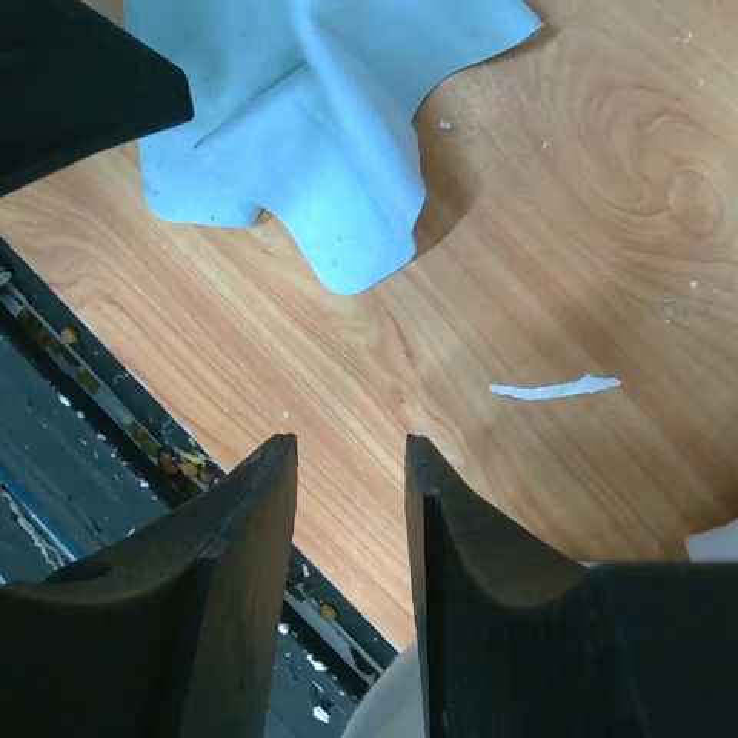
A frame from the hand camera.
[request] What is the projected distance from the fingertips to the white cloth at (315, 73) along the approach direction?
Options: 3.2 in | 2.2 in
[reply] 3.2 in
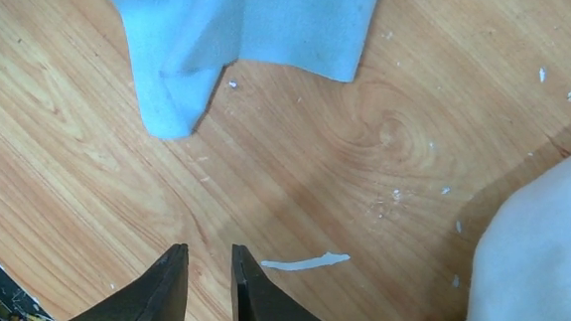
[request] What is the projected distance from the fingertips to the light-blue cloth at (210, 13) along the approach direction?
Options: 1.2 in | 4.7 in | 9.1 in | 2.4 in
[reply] 2.4 in
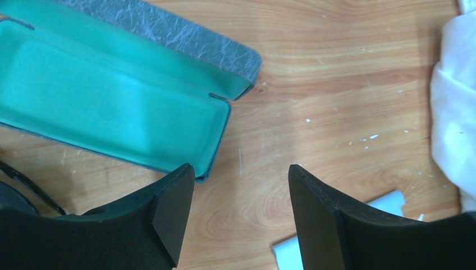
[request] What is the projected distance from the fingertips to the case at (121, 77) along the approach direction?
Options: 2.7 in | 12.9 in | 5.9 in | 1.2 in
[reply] 2.7 in
